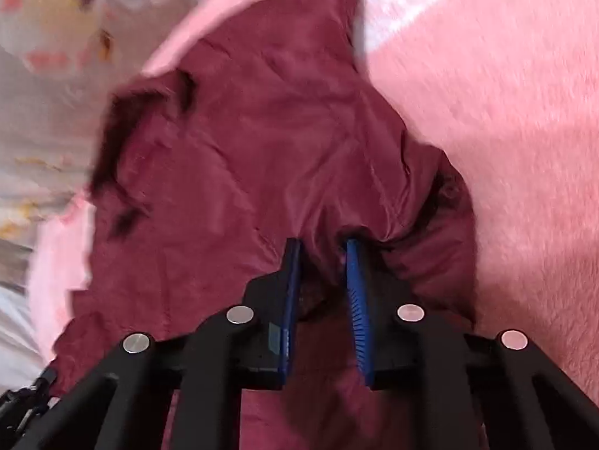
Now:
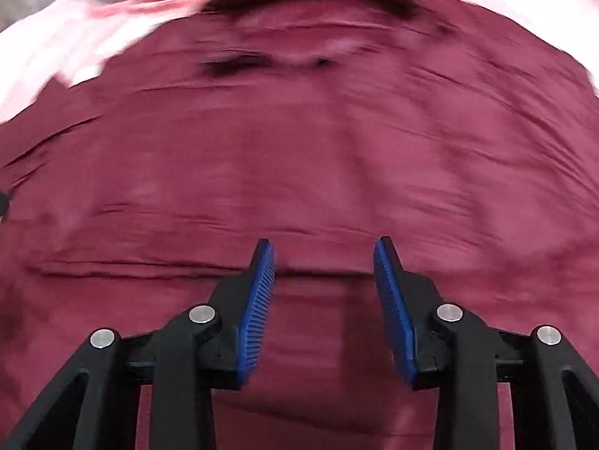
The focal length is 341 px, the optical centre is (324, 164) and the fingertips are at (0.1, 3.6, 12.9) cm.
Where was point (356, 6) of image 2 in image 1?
[154, 111]
